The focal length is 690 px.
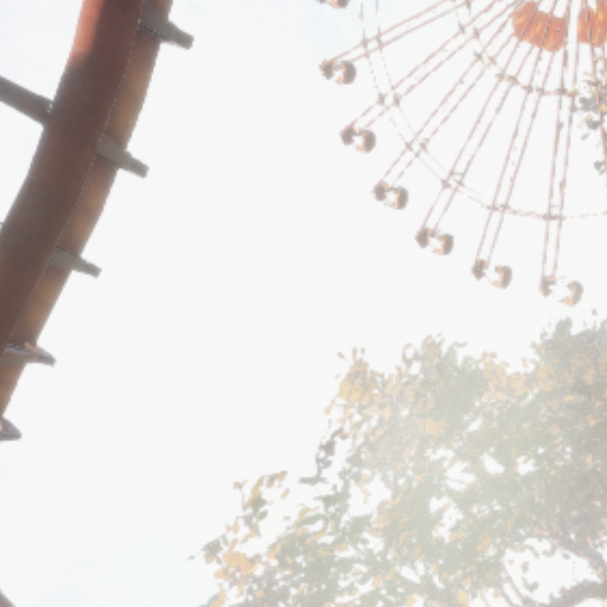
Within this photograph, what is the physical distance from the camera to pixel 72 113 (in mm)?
4929

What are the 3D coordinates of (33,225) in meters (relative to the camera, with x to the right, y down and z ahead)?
(-1.80, -0.46, 4.92)

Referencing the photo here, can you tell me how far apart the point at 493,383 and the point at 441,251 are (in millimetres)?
29070

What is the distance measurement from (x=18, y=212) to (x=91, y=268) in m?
1.29

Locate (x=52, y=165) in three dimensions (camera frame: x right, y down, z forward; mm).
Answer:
(-1648, -853, 4936)

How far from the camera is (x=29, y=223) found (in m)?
4.91

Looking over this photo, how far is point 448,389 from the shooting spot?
5389 cm

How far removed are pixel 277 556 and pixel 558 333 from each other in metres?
46.9

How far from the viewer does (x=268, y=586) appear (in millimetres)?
35952

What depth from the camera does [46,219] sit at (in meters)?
4.95

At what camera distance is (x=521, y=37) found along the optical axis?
48390 millimetres

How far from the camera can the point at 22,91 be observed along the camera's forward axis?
16.1 ft

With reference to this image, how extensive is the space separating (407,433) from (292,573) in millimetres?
13196

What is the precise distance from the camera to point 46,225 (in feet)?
16.3

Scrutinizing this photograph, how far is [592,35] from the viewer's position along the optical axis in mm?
45438

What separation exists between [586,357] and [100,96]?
69.7 meters

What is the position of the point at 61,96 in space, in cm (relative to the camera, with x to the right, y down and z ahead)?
(-157, -129, 495)
